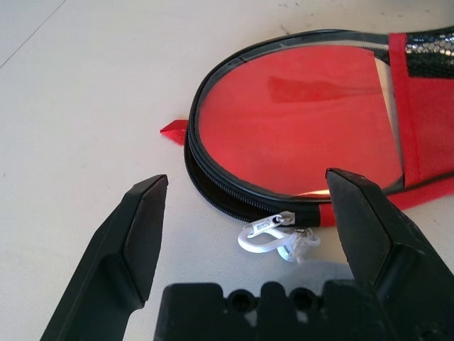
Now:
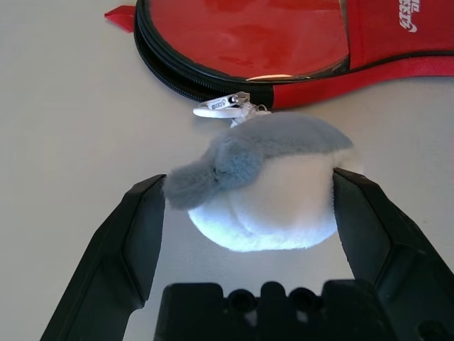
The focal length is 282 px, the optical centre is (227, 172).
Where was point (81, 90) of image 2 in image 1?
hidden
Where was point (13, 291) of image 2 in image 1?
out of view
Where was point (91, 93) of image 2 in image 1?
hidden
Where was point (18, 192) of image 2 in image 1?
hidden
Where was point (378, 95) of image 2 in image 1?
[442, 212]
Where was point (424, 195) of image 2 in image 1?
out of view
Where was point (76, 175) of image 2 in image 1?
hidden
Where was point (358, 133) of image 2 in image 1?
hidden
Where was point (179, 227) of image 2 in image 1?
out of view
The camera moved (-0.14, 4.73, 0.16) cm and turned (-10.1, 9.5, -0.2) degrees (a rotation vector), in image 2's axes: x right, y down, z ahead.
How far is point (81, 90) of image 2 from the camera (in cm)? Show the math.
In image 1: hidden, so can't triangulate
Depth by eye: about 20.0 cm
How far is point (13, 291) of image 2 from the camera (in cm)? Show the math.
In image 1: out of view, so can't triangulate
Depth by eye: about 15.6 cm
